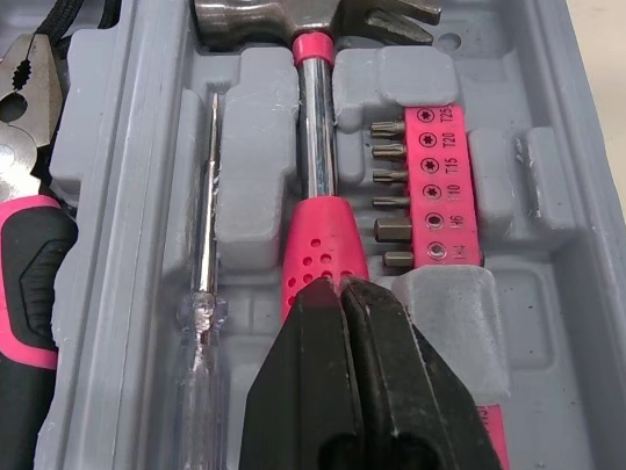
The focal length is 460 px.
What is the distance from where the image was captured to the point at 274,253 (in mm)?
114

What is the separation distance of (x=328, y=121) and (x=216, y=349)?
6.8 cm

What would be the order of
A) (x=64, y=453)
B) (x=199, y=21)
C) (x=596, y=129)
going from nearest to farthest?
(x=64, y=453), (x=596, y=129), (x=199, y=21)

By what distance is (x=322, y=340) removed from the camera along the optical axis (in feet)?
0.23

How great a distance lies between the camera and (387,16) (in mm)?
139

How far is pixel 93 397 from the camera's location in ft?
0.31

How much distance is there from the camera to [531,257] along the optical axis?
122 millimetres

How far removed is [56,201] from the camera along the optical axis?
0.393 feet

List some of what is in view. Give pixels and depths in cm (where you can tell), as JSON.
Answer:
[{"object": "pink-handled hammer", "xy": [315, 142], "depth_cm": 12.5}, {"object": "clear screwdriver", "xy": [206, 259]}, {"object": "pink bit rack", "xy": [419, 189], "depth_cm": 11.6}]

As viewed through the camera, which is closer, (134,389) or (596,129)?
(134,389)

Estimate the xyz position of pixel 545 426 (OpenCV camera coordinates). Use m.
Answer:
(0.055, 0.046, 0.109)

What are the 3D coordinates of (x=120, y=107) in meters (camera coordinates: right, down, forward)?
(-0.053, -0.035, 0.124)

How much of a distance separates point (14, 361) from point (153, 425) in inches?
1.42

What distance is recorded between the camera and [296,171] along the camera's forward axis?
12.2cm

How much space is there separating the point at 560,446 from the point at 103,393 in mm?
105

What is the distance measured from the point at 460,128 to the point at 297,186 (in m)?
0.05

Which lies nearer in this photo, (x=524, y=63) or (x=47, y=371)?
(x=47, y=371)

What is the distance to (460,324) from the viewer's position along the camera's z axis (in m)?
0.10
